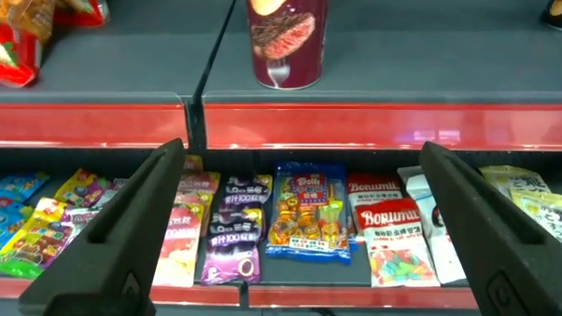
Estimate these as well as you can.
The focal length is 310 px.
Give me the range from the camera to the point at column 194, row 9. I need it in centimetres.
The camera is 43.6cm from the point at column 194, row 9.
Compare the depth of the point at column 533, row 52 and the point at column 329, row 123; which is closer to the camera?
Should be the point at column 329, row 123.
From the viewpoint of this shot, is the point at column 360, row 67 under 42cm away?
yes
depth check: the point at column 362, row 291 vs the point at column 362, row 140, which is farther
The point at column 362, row 291 is further.
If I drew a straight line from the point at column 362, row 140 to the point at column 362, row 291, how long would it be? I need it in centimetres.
Somewhere around 39.9cm.
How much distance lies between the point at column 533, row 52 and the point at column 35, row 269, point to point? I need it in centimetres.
Best guess: 88.0cm.
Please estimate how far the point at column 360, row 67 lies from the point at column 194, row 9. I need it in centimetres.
26.9cm or so.
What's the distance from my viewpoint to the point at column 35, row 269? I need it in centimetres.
Close to 61.3cm.
